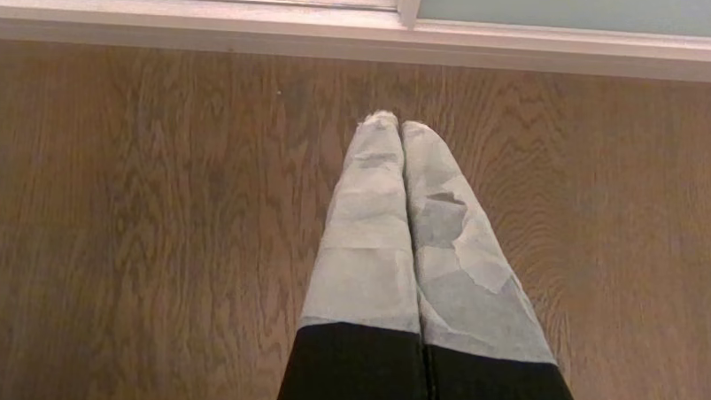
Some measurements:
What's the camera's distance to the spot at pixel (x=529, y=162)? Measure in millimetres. 692 mm
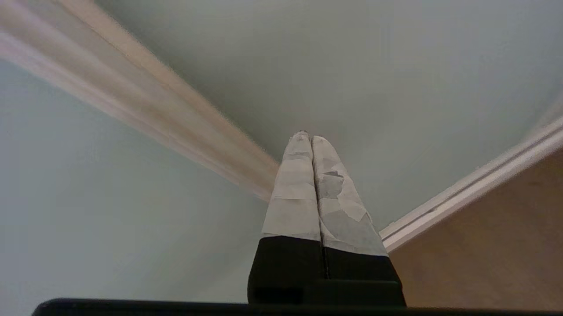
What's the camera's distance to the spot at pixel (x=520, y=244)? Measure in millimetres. 764 mm
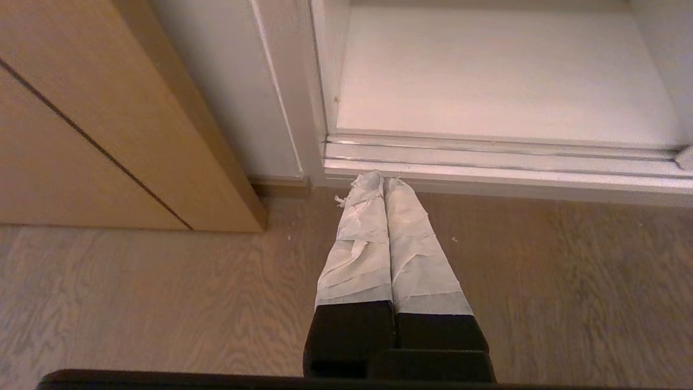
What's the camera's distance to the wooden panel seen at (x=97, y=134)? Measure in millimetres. 437 mm
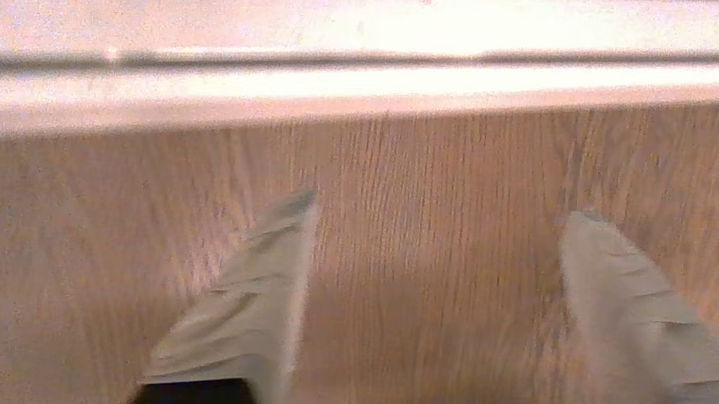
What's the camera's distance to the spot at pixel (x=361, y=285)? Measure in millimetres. 451 mm
